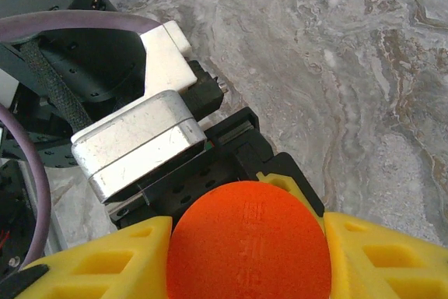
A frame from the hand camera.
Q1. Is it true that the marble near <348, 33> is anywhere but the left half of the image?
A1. yes

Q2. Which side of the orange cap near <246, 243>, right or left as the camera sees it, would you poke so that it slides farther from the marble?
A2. right

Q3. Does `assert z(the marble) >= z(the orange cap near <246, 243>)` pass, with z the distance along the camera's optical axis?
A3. yes

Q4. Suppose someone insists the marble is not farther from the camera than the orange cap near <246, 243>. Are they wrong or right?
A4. wrong

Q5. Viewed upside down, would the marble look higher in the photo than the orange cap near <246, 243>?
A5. no

